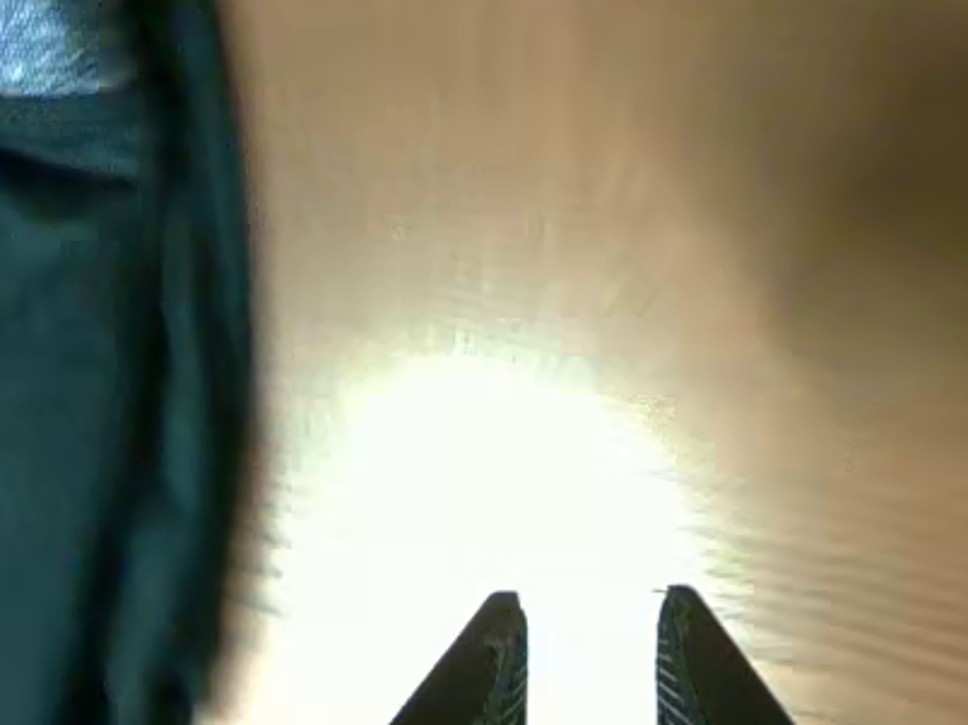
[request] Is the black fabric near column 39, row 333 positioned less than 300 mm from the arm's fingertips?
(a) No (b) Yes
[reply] (b) Yes
